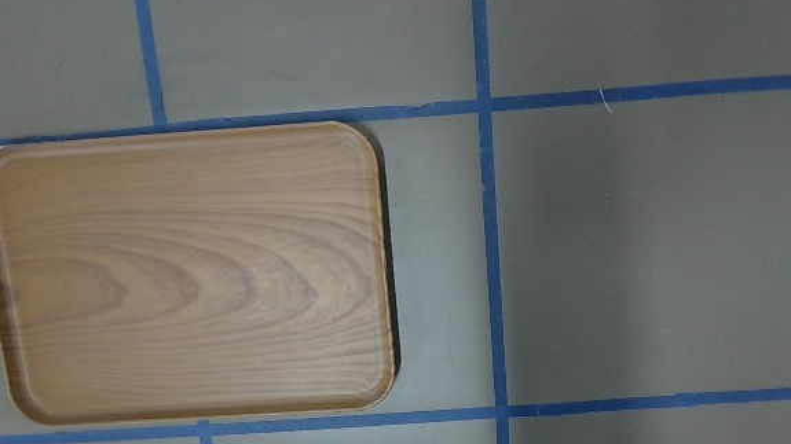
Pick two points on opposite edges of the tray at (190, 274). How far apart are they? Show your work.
Actual span ≈ 22.0 cm
Edge pixels: (185, 134), (201, 415)
Apparent span = √((201 - 185)² + (415 - 134)²) = 281 px
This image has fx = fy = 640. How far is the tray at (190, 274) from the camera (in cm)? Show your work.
Depth = focal length × actual span / apparent span = 640 × 22.0 / 281 = 50.1 cm
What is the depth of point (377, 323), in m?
0.491
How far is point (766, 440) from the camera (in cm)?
50.5
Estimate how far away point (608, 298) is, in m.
0.487
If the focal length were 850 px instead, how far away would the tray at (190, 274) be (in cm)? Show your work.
Depth = focal length × actual span / apparent span = 850 × 22.0 / 281 = 66.5 cm
